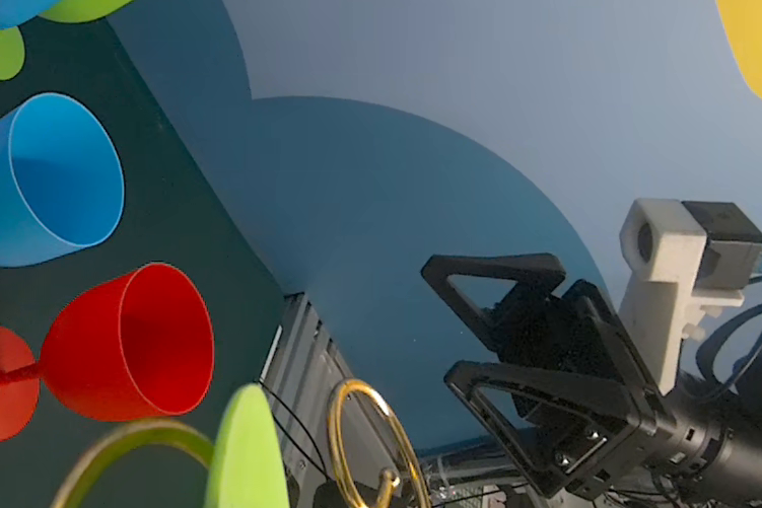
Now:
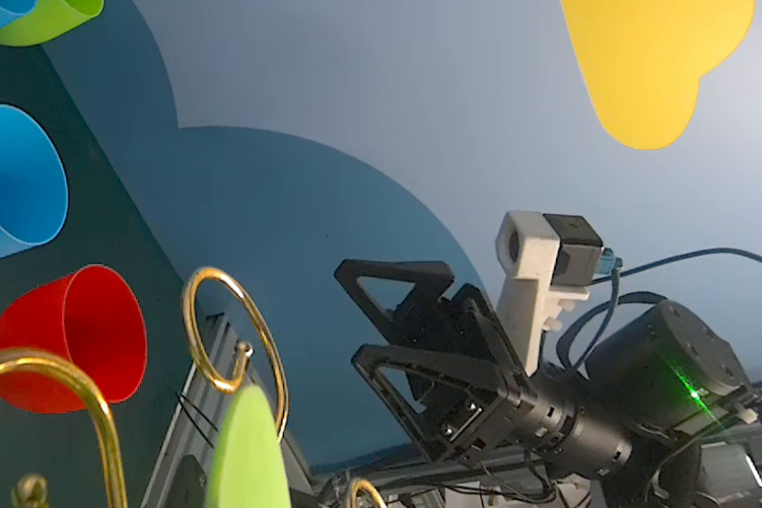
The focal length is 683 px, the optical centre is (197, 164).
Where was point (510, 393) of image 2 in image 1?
[643, 421]
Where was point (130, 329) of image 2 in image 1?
[196, 330]
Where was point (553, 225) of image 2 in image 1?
[697, 217]
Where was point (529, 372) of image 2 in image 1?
[664, 390]
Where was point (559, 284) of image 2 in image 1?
[705, 287]
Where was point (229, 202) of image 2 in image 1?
[308, 176]
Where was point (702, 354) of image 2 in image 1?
out of view
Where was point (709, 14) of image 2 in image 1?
out of view
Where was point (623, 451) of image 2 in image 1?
out of view
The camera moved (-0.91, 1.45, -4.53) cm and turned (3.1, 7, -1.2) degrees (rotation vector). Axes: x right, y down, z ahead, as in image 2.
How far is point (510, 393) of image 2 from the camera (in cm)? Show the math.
Match in image 1: (643, 421)
Lens distortion: small, but non-square pixels can throw off triangulation
Depth by eye ≈ 37.9 cm
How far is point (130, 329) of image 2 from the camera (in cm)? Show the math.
Match in image 1: (196, 330)
Lens distortion: small, but non-square pixels can throw off triangulation
Depth by eye ≈ 46.7 cm
